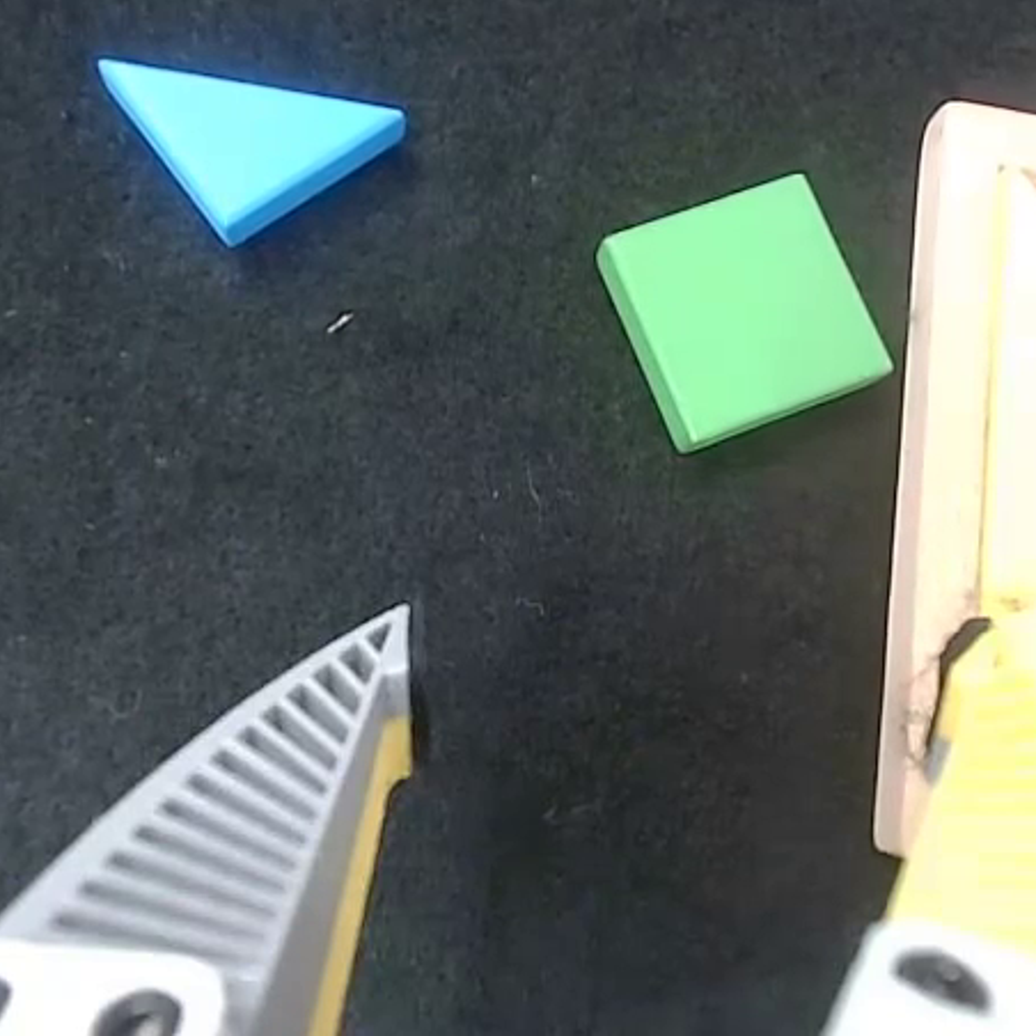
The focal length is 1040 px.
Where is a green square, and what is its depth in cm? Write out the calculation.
Pixel: (746, 310)
Edge pixels: (697, 204), (787, 415)
Span in pixels = √((787 - 697)² + (415 - 204)²) = 229 px
Real span ≈ 3.6 cm
Distance from the camera = focal length · real span / span in pixels = 1040 · 3.6 / 229 = 16.3 cm
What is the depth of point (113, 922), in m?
0.08
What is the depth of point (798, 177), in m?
0.17
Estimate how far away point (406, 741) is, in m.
0.12
